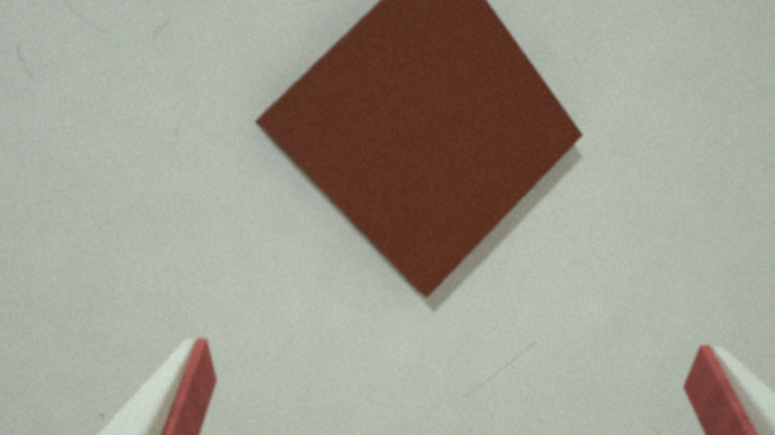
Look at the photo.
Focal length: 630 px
From the end effector fingertips to point column 345, row 113 it is 0.10 metres.
The tile at column 424, row 122 is at a depth of 0.20 metres.
